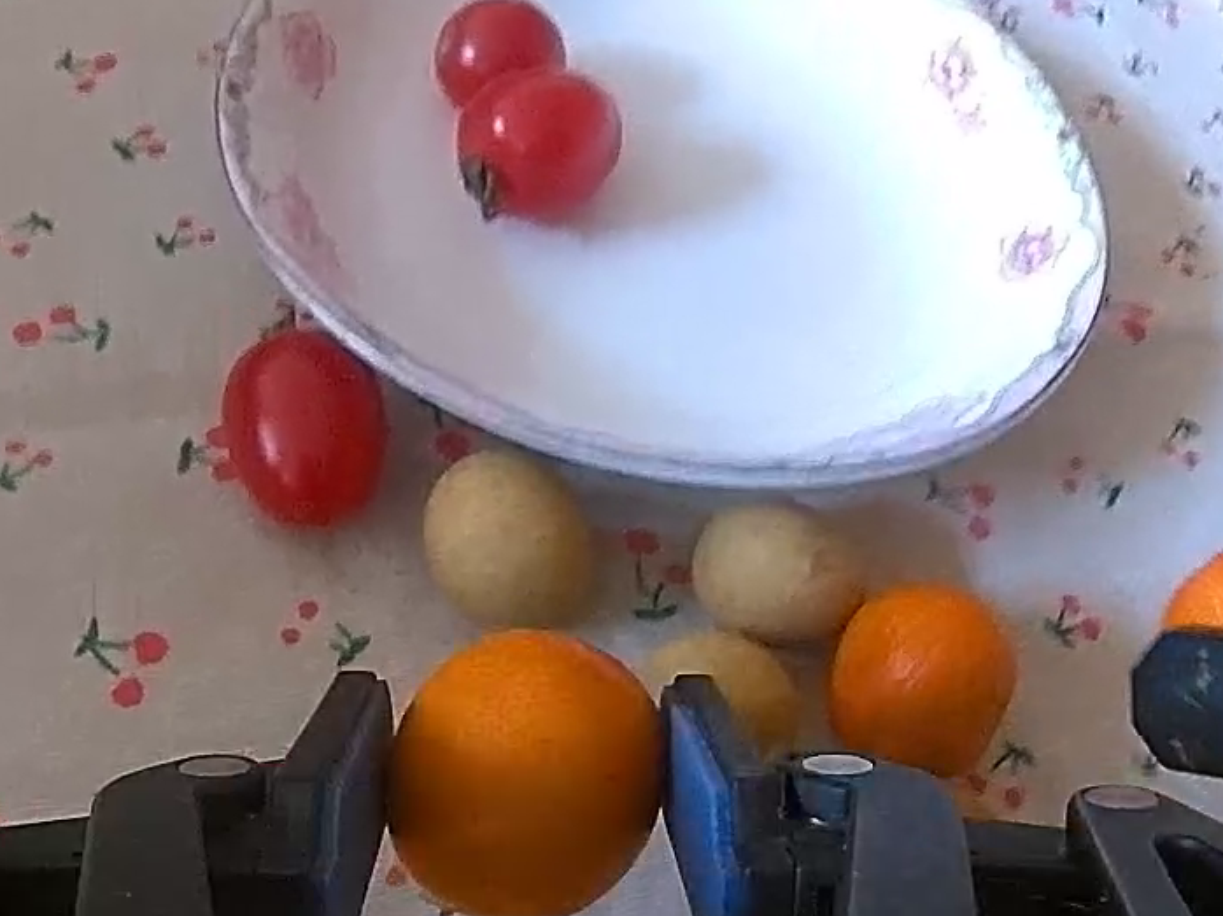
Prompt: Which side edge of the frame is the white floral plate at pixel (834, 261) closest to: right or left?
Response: right

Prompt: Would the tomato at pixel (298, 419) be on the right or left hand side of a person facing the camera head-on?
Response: right

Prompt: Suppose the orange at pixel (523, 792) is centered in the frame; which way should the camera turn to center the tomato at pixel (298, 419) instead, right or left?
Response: left

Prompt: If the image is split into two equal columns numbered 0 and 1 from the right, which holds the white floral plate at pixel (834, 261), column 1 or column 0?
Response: column 0

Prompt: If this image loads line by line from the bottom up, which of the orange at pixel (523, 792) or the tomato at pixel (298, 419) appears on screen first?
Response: the orange

